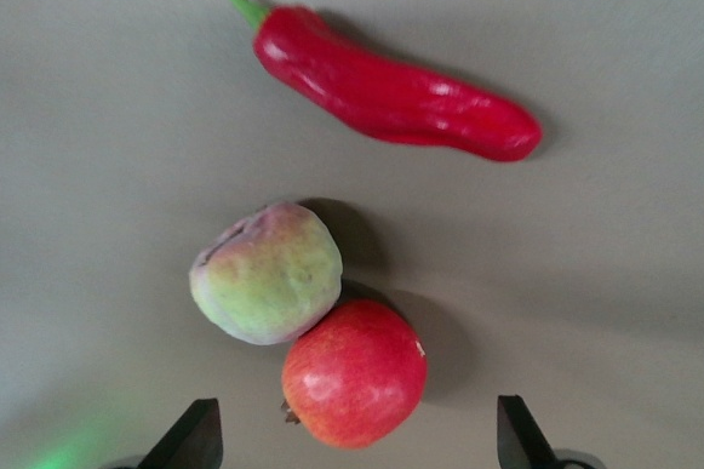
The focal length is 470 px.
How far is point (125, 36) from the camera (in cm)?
27.0
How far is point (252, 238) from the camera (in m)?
0.231
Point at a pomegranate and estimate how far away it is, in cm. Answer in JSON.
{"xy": [356, 370], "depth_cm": 23.4}
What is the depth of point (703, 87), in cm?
19.2
